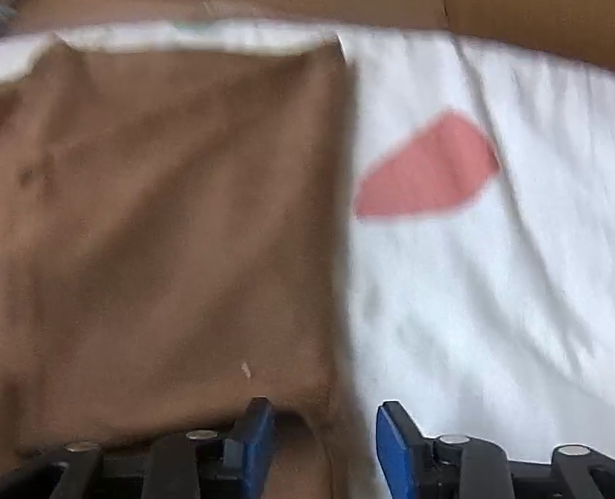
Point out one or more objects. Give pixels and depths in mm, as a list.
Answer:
- bed (602,261): 203 mm

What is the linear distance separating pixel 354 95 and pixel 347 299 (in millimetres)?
128

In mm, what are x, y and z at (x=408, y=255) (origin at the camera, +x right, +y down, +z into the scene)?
(41, 2, 221)

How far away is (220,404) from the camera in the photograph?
0.195 meters

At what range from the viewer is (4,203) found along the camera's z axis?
294 mm

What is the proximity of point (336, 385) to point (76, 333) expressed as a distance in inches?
4.62

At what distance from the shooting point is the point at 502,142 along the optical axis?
9.79 inches

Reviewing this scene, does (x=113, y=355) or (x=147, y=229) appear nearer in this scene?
(x=113, y=355)

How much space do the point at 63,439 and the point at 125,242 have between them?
10.1cm

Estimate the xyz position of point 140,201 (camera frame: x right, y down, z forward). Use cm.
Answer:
(-8.5, -2.5, 27.2)

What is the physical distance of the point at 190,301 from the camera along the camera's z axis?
9.00 inches

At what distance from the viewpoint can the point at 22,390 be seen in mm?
211

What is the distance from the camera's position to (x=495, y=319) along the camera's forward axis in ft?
0.657

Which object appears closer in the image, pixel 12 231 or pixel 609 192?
pixel 609 192

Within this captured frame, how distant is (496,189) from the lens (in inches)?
9.13

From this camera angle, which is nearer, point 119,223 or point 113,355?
point 113,355

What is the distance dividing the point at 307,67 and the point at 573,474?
10.88 inches

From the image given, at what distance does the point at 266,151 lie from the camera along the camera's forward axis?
0.275 metres
